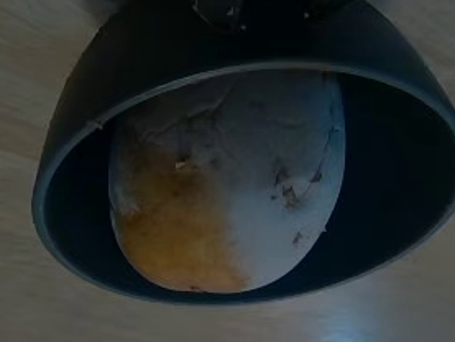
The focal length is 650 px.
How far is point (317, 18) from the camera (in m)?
0.105
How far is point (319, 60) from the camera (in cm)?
9.8
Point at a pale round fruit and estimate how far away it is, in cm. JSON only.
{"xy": [225, 166], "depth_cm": 12.7}
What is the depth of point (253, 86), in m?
0.128
